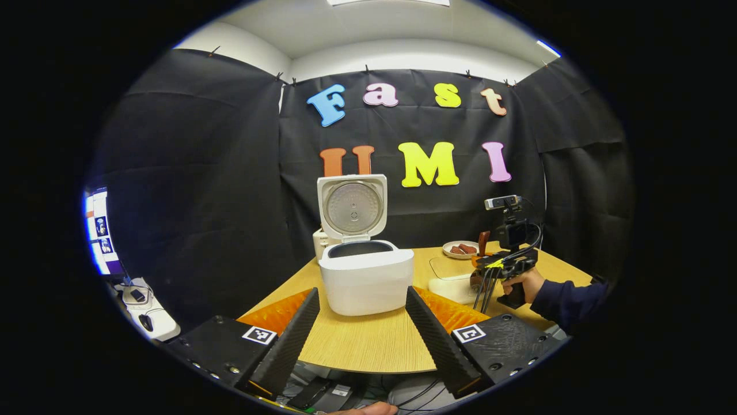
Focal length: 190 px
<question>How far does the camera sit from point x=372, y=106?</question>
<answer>About 957 mm.</answer>
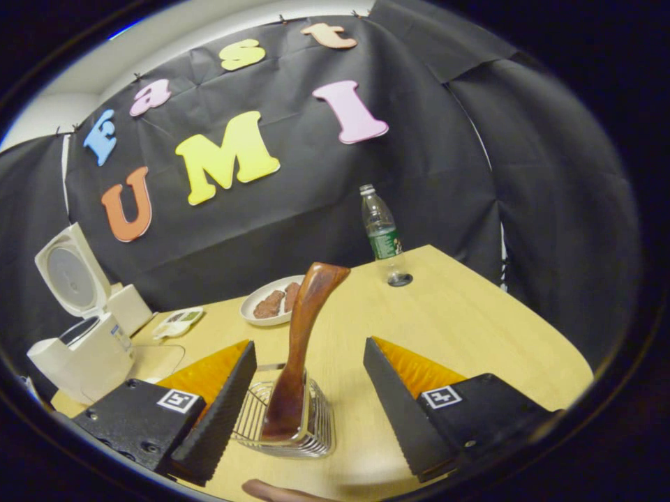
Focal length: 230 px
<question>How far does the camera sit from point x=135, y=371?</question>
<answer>About 263 mm.</answer>
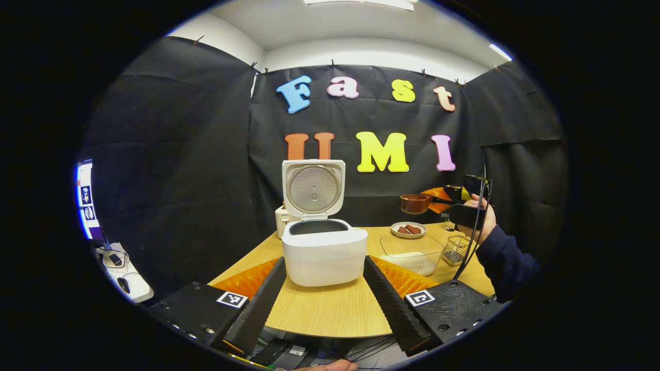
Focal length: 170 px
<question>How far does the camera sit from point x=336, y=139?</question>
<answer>About 977 mm.</answer>
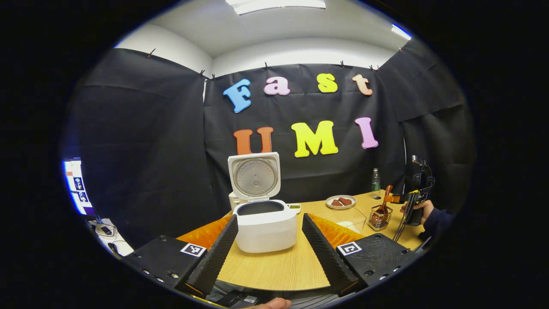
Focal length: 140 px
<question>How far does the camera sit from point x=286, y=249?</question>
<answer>About 373 mm.</answer>
